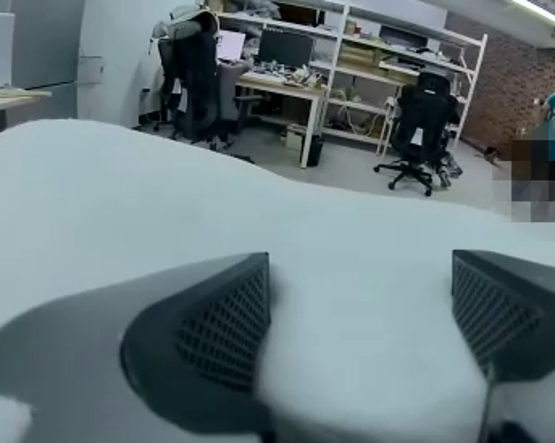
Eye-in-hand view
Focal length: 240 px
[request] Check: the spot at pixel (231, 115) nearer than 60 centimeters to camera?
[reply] no
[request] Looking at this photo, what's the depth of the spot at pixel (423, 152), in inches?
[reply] about 61.8 inches
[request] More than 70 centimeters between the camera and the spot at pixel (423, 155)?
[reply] yes
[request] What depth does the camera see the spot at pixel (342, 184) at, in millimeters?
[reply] about 1703 millimeters
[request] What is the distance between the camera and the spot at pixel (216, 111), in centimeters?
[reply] about 132.2 centimeters
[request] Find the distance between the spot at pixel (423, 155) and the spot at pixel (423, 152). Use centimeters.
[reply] about 2.7 centimeters
